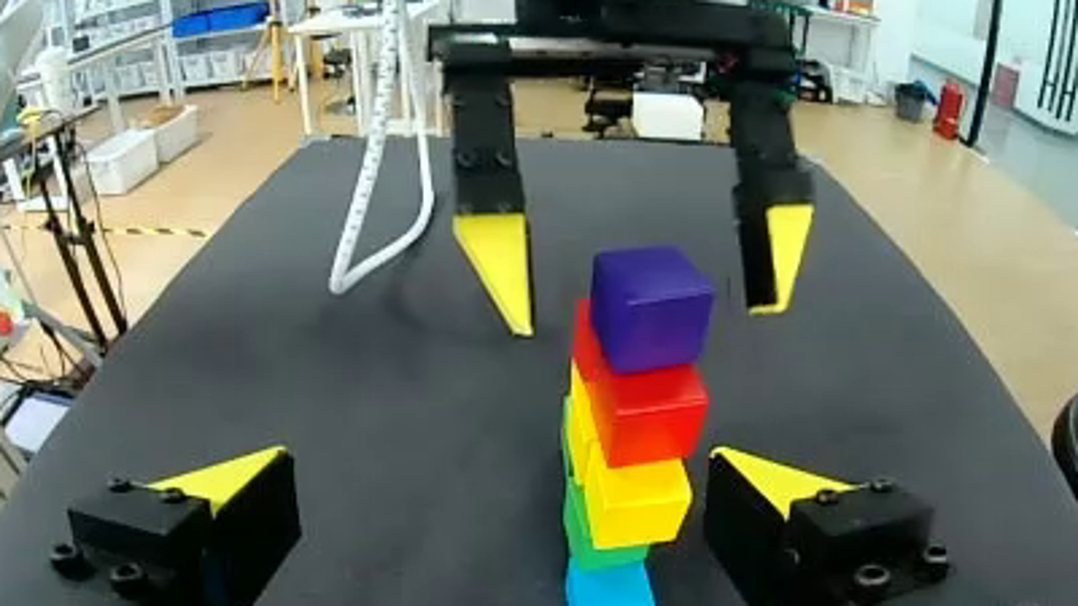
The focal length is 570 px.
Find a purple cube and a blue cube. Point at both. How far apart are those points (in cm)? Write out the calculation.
Purple cube: pixel (650, 303), depth ≈ 16.4 cm
Blue cube: pixel (607, 599), depth ≈ 19.4 cm
Difference across the image ≈ 12.1 cm
Depth difference = 19.4 − 16.4 = 3.0 cm
Distance = √(difference across the image² + depth difference²) = √(12.1² + 3.0²) = 12.5 cm
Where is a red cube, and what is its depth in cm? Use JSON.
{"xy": [650, 413], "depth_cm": 17.0}
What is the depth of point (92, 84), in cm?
378.3
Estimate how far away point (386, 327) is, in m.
0.387
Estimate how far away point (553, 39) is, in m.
0.184
